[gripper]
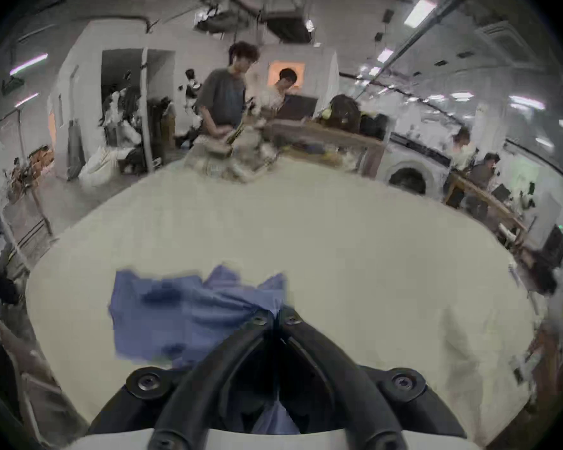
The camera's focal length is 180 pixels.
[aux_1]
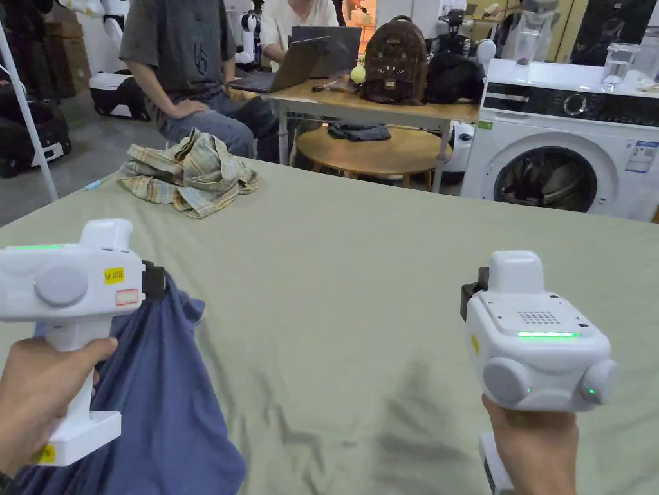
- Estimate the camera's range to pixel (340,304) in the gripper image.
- 0.279 meters
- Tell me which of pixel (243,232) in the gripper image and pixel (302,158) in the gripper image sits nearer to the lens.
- Pixel (243,232) in the gripper image
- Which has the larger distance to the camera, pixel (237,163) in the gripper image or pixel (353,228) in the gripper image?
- Pixel (237,163) in the gripper image
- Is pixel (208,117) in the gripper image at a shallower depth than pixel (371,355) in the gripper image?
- No
